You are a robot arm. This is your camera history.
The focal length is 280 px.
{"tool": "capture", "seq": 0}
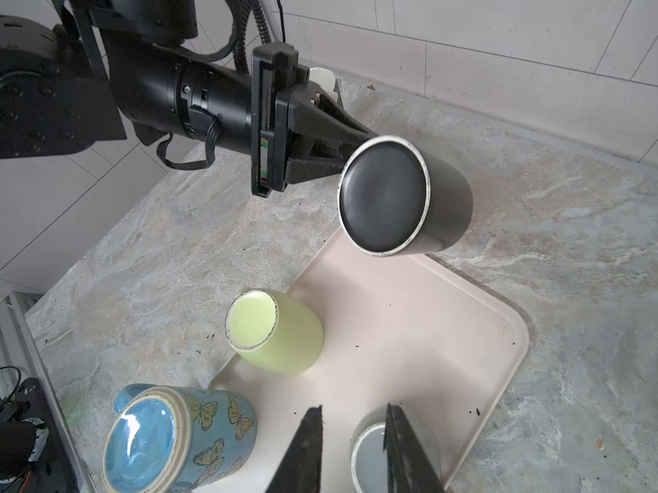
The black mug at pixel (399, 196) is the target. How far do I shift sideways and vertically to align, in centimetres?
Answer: Just 3.4 cm right and 4.1 cm up.
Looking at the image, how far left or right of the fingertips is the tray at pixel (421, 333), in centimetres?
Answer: About 8.3 cm right, I think.
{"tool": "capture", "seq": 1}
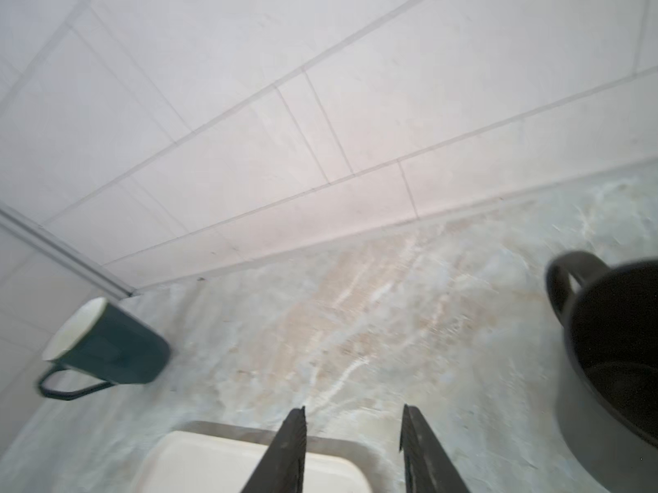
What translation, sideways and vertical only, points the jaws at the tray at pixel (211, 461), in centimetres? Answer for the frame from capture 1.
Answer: Move the gripper 13.7 cm left and 19.6 cm down.
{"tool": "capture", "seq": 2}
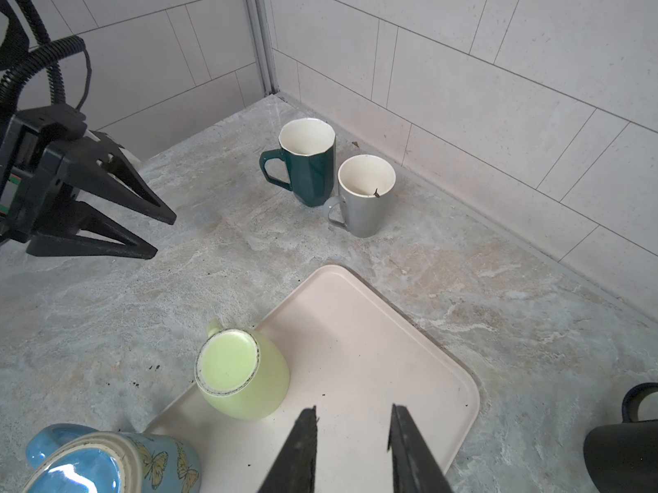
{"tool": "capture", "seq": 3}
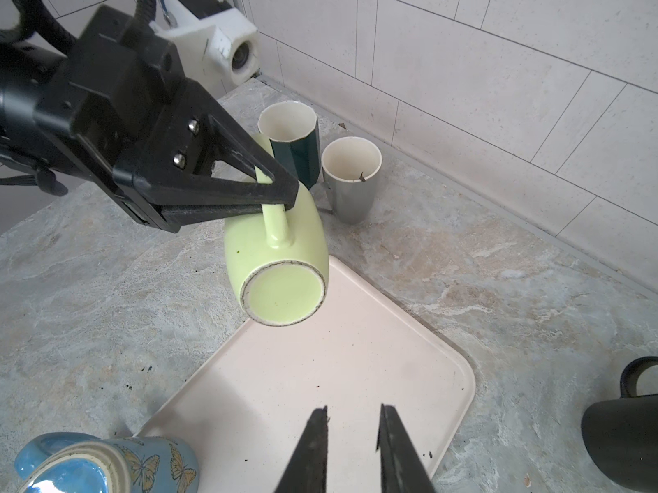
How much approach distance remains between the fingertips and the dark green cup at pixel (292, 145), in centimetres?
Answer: Around 34.6 cm to go.
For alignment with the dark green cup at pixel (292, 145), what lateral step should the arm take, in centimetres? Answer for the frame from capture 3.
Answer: 7.8 cm left, more or less.
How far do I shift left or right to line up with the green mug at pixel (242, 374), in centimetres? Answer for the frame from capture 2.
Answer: Close to 9.7 cm left.
